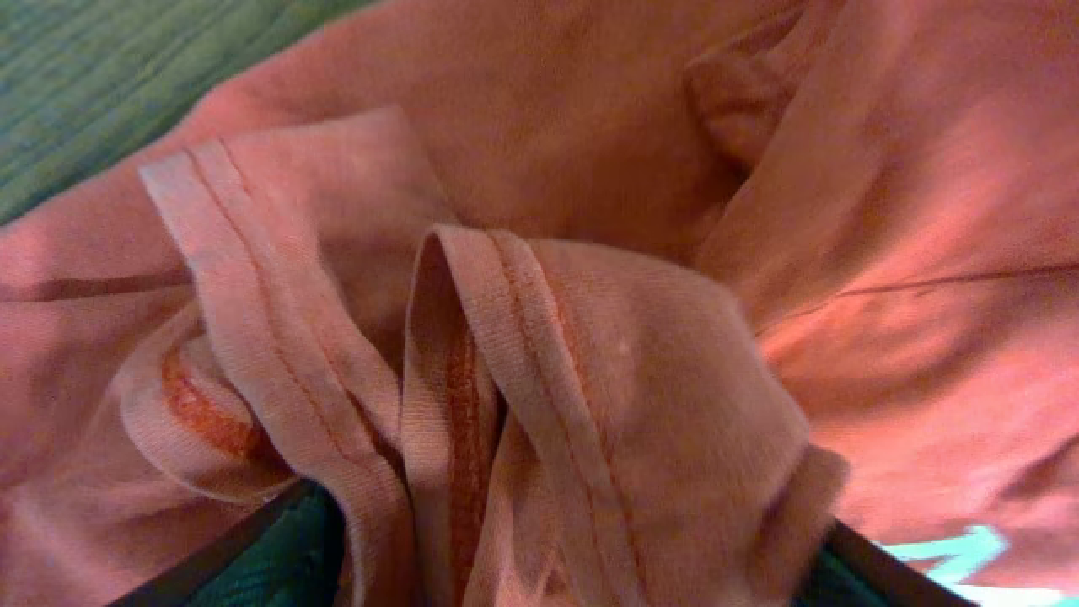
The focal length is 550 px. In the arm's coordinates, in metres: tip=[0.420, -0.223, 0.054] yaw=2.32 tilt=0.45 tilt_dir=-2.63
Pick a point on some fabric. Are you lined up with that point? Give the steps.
Fabric: pixel (110, 64)
Spot straight below the gripper: (517, 434)
Gap right in the image ≈ -0.103 m
Gap up in the image ≈ 0.093 m
Image right, in the arm's axes = (cos(yaw), sin(yaw)) = (cos(2.32), sin(2.32)) = (-0.681, 0.732)
Image up, in the arm's axes = (-sin(yaw), cos(yaw)) = (-0.732, -0.681)
Move = gap right × image right + gap up × image up = -0.103 × (-0.681, 0.732) + 0.093 × (-0.732, -0.681) = (0.002, -0.139) m
Goal = tip + move = (0.420, -0.223) + (0.002, -0.139) = (0.422, -0.362) m
Length of the move = √(0.002² + (-0.139)²) = 0.139 m
Lined up (within 0.02 m)? 0.139 ≥ 0.02, so no
